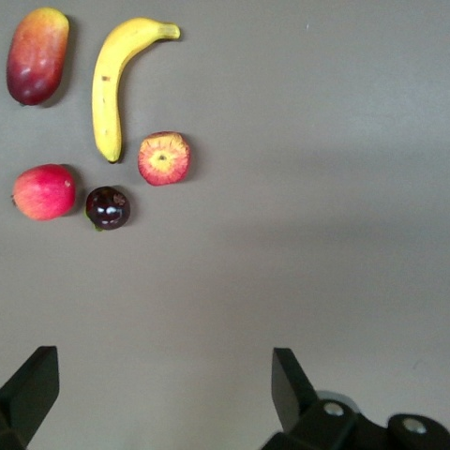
Q1. What's the fingertip-to-target distance if the target is the apple seen at (164, 152)? Roughly is fine. Reply in plain English.
A1. Distance from the fingertips to the apple seen at (164, 152): 32 centimetres.

Q2. To reach the banana, how far do I go left or right, up or down, forward or back? Roughly is fine. Use a full sentence.
A2. The gripper-frame move from the fingertips to the banana is 5 centimetres left, 28 centimetres up and 30 centimetres forward.

